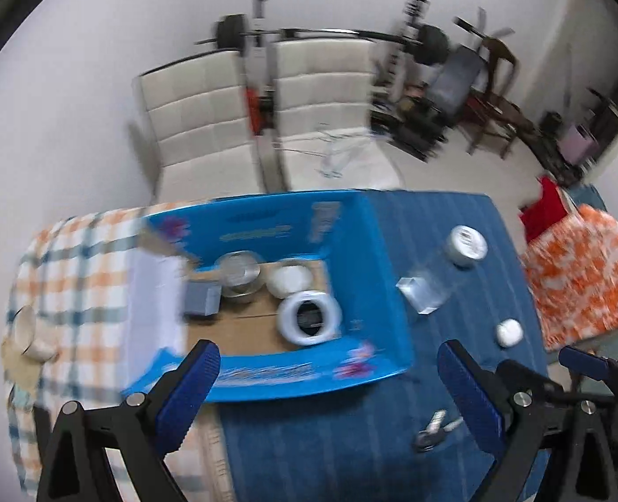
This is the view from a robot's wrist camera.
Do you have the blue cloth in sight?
yes
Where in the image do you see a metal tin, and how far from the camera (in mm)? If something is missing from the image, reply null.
(240, 276), 369 mm
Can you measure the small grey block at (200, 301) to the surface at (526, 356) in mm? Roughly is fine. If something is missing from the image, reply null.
about 577 mm
